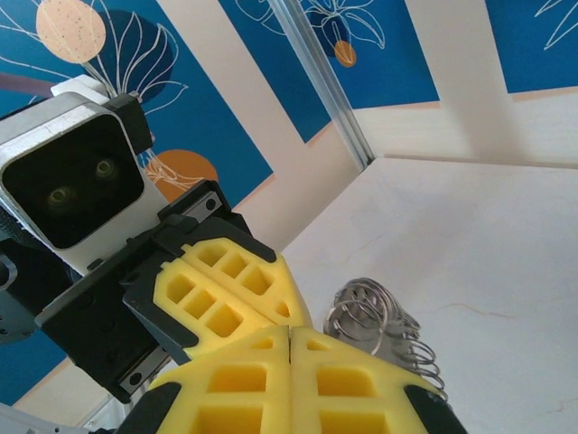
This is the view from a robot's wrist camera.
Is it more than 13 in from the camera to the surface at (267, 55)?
yes
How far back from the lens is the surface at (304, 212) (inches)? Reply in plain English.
The distance from the camera to the surface at (304, 212) is 35.3 in.
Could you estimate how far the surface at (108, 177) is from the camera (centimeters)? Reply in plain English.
The distance from the camera to the surface at (108, 177) is 13.2 cm.
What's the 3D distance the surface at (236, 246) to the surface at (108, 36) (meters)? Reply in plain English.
In the real scene, the surface at (236, 246) and the surface at (108, 36) are separated by 0.648 m, point to point.
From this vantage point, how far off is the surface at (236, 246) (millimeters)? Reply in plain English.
Seen from the camera, the surface at (236, 246) lies at a depth of 146 mm.
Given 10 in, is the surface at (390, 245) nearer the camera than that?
no
